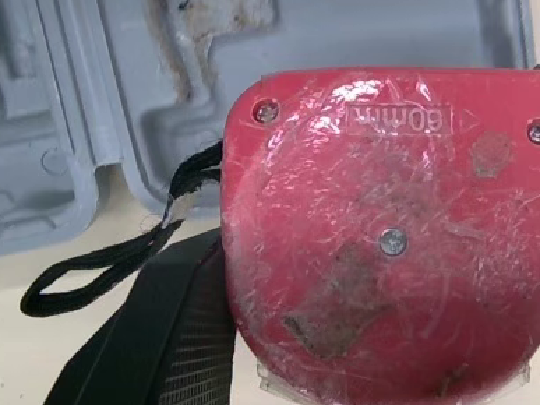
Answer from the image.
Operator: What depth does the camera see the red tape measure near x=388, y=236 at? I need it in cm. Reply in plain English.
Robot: The range from the camera to the red tape measure near x=388, y=236 is 8.5 cm.
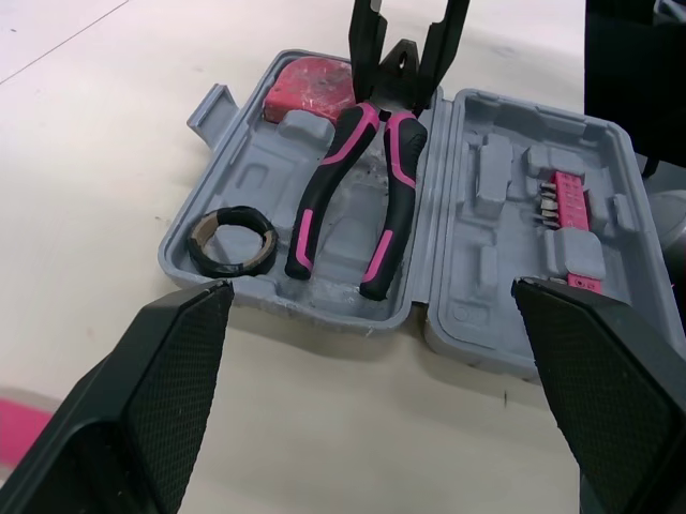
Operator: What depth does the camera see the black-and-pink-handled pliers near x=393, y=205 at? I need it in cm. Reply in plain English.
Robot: The range from the camera to the black-and-pink-handled pliers near x=393, y=205 is 20.2 cm.
